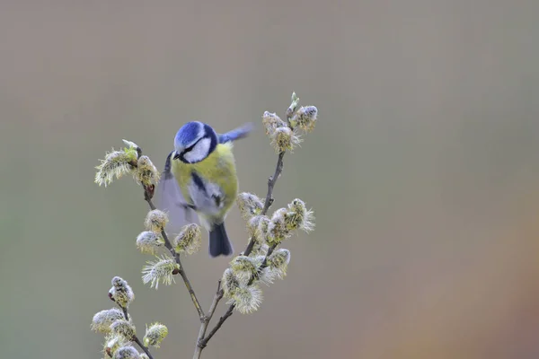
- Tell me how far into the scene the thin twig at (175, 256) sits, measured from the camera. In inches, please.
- 23.3 in
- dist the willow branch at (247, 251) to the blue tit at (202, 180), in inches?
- 7.5 in
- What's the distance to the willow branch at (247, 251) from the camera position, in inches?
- 23.4 in
